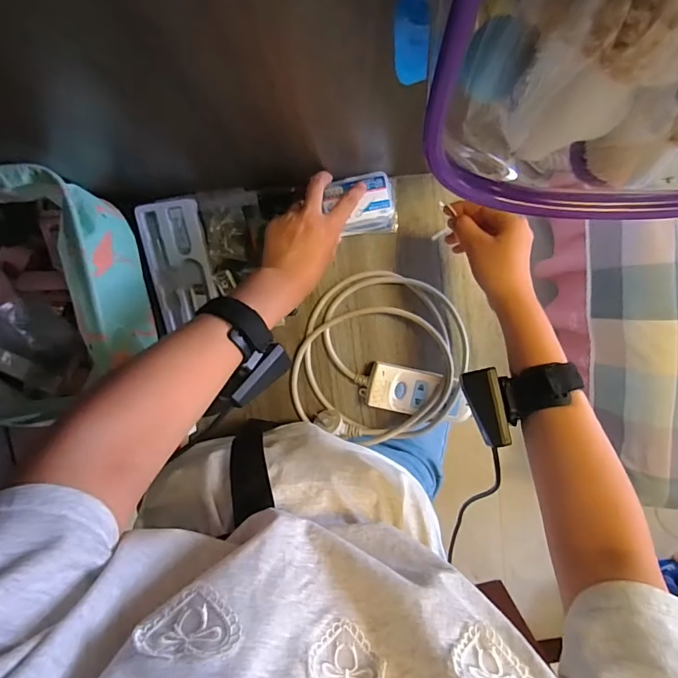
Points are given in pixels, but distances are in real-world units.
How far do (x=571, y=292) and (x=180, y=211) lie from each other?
86.6 cm

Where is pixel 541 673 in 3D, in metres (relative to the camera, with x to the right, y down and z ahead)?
(0.103, 0.171, 0.199)

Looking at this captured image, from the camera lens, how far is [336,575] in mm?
247

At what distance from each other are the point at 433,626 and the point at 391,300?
0.370 m

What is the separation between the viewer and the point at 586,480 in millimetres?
306

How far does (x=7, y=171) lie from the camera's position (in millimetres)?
375

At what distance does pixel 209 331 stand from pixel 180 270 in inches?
6.92

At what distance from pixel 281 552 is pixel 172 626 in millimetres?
71

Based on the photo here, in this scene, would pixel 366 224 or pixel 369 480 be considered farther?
pixel 366 224

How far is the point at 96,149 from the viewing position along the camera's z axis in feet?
1.432

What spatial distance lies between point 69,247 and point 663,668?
1.646 ft

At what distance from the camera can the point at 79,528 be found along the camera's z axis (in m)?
0.215

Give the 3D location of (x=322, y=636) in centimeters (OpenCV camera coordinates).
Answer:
(-0.8, 15.1, 20.7)

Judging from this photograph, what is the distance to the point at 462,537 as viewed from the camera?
1317 mm

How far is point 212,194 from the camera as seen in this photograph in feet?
1.644

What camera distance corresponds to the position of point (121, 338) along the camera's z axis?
1.410ft

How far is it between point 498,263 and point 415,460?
298 millimetres

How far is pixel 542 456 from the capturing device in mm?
337

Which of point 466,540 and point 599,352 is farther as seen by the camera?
point 466,540

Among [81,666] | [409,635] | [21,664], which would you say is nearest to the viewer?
[21,664]

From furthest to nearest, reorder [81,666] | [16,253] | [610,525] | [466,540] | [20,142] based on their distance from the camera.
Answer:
1. [466,540]
2. [16,253]
3. [20,142]
4. [610,525]
5. [81,666]

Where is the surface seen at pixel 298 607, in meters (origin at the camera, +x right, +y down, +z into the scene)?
(-0.020, 0.141, 0.217)

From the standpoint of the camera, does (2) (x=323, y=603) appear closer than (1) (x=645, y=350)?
Yes
